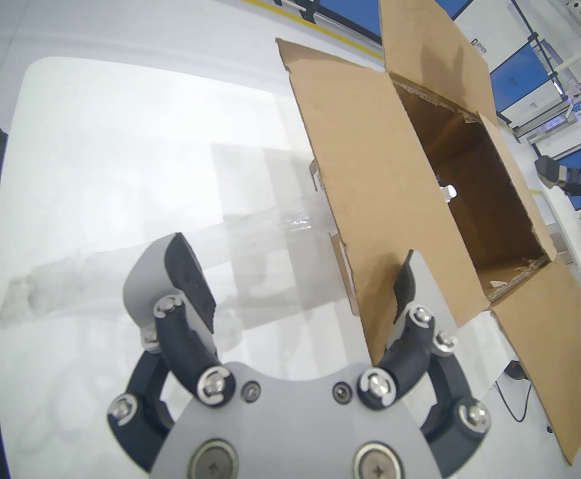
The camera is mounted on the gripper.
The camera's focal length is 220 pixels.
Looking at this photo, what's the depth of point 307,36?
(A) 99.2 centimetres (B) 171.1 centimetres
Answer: (B) 171.1 centimetres
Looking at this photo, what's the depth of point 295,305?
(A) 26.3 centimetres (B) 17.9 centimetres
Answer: (A) 26.3 centimetres
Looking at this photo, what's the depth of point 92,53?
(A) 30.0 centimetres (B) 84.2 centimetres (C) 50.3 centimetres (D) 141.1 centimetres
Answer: (B) 84.2 centimetres
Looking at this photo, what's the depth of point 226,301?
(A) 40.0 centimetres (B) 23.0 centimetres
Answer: (B) 23.0 centimetres
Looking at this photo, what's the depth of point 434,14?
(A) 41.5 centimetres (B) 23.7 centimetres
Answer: (B) 23.7 centimetres
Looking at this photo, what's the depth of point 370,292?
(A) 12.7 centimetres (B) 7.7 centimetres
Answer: (A) 12.7 centimetres
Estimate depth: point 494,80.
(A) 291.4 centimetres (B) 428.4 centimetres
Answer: (A) 291.4 centimetres
